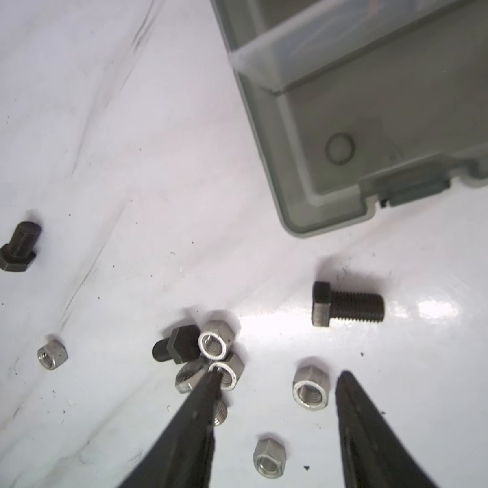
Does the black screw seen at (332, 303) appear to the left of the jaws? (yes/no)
no

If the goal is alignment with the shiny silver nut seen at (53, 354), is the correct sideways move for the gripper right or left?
left

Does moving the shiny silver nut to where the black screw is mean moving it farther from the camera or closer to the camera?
closer

